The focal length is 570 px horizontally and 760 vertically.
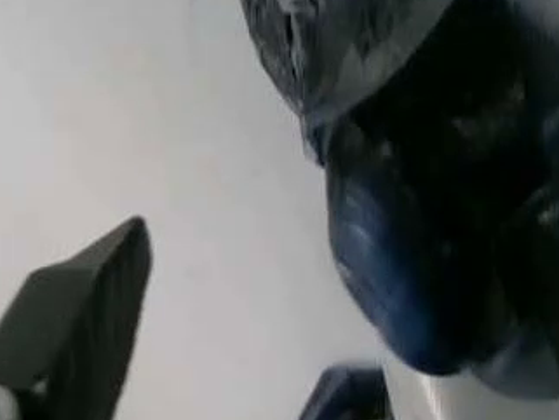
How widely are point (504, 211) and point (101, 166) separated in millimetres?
150

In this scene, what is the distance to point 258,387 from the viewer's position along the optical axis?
0.210 meters

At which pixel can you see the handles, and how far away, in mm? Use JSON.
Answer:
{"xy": [418, 220], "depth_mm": 108}

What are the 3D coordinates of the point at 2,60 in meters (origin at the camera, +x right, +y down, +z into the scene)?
(-0.109, -0.044, 0.222)

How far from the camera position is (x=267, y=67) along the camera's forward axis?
13.8 centimetres

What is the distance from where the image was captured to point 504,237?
11.5 centimetres

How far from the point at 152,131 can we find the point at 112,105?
0.018 meters

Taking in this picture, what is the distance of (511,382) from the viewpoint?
4.99 inches

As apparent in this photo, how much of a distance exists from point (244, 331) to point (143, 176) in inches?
2.18

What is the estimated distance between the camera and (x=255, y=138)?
0.173 meters

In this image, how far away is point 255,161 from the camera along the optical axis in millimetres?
176

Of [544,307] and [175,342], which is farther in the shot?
[175,342]

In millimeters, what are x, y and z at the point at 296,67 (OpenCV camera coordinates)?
(4, -23, 123)

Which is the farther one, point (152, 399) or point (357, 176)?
point (152, 399)

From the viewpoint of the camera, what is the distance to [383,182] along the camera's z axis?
11.0 centimetres

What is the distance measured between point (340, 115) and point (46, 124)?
0.484 feet

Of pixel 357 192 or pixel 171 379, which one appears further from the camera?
pixel 171 379

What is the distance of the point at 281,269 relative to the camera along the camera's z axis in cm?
18.5
